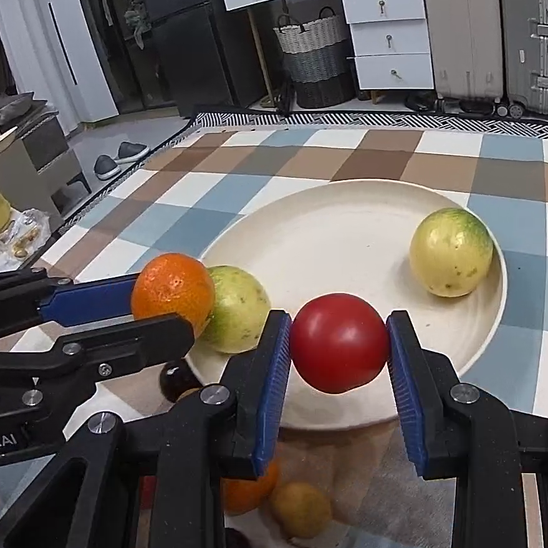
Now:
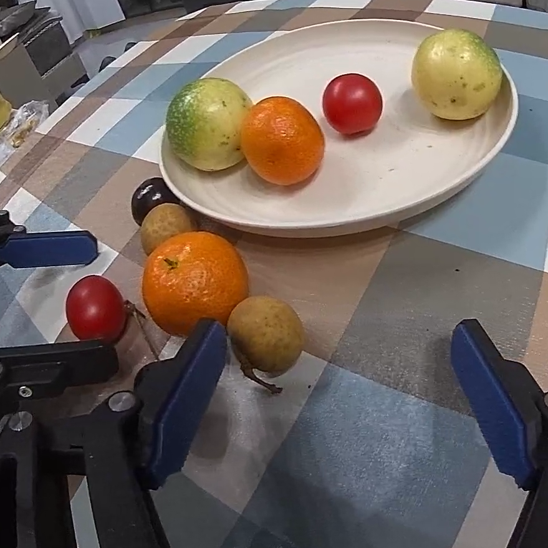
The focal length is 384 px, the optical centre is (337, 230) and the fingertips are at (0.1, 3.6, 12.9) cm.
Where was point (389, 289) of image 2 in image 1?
[398, 464]
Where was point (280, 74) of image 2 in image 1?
[285, 238]
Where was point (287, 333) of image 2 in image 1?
[317, 511]
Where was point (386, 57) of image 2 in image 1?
[384, 218]
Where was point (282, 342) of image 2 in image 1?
[314, 517]
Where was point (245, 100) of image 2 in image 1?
[261, 293]
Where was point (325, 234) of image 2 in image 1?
[343, 429]
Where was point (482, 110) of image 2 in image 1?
[474, 286]
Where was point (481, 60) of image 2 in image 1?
[473, 245]
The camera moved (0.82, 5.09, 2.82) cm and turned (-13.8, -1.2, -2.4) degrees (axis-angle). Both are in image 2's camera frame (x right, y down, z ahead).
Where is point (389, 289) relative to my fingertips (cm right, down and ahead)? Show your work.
In image 1: (398, 464)
Lens distortion: too large to triangulate
Depth by eye: about 15.7 cm
Right of the camera = (x - centre x) * depth / focal length = (389 - 337) * 15.7 / 384 = 2.1 cm
Down from the camera = (y - centre y) * depth / focal length = (289 - 230) * 15.7 / 384 = 2.4 cm
Offset = (right, down, depth) - fingertips = (2.1, 2.4, 15.7) - (0.1, 3.6, 12.9) = (2.0, -1.2, 2.8) cm
Would the fingertips close on that exact spot? no
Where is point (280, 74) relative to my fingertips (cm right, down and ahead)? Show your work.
In image 1: (285, 238)
Lens distortion: too large to triangulate
Depth by eye: about 27.9 cm
Right of the camera: about -4.5 cm
Down from the camera: about -12.2 cm
Offset = (right, down, depth) - fingertips = (-4.5, -12.2, 27.9) - (0.1, 3.6, 12.9) = (-4.6, -15.8, 15.0) cm
Would the fingertips close on that exact spot? no
